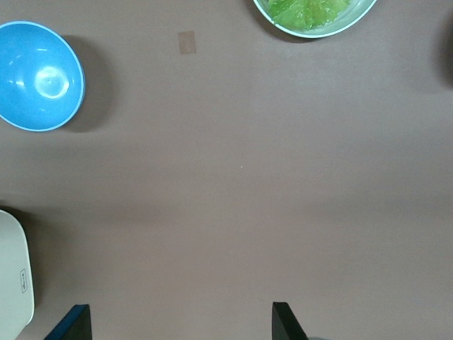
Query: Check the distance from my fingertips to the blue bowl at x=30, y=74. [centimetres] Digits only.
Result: 43.3
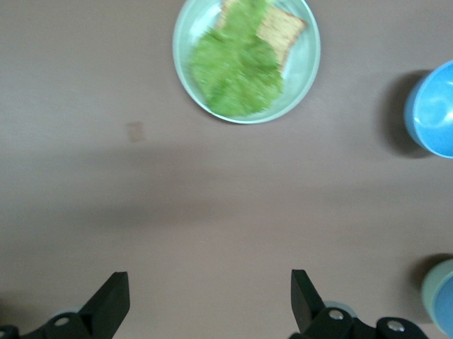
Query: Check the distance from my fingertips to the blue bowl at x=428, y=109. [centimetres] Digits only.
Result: 42.2
